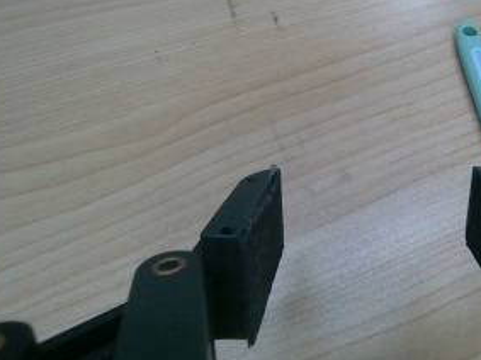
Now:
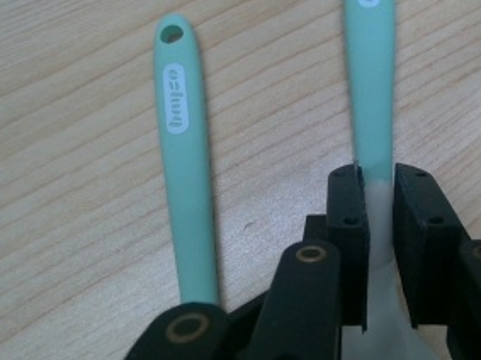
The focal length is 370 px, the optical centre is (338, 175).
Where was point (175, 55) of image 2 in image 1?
[477, 42]
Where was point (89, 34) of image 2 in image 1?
[403, 28]
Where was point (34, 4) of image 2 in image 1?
[364, 8]
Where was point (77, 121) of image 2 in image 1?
[404, 76]
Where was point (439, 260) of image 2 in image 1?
on the gripper
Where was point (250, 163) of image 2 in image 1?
out of view
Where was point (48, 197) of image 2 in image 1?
[391, 118]
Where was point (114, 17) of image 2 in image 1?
[419, 20]
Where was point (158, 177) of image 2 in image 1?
[466, 114]
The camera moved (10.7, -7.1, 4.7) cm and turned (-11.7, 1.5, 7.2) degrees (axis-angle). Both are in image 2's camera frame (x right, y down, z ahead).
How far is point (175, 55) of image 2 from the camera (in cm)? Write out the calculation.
Match in image 1: (477, 42)
Lens distortion: small
Without the rotation = (477, 42) rotated by (11.7, -1.5, -7.2) degrees = (456, -68)
Shift in x = 456 - 175 = 281 px
Pixels from centre = 456 - 338 = 118 px
Depth = (focal length × move right - pixels from centre × move ahead) / shift = (370 × 10.7 - 118 × 4.7) / 281 = (3959 - 554.6) / 281 = 3404.4 / 281 = 12.1 cm
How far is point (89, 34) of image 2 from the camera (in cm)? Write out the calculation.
Match in image 1: (403, 28)
Lens distortion: small
Without the rotation = (403, 28) rotated by (11.7, -1.5, -7.2) degrees = (374, -75)
Shift in x = 374 - 89 = 285 px
Pixels from centre = 374 - 338 = 36 px
Depth = (focal length × move right - pixels from centre × move ahead) / shift = (370 × 10.7 - 36 × 4.7) / 285 = (3959 - 169.2) / 285 = 3789.8 / 285 = 13.3 cm
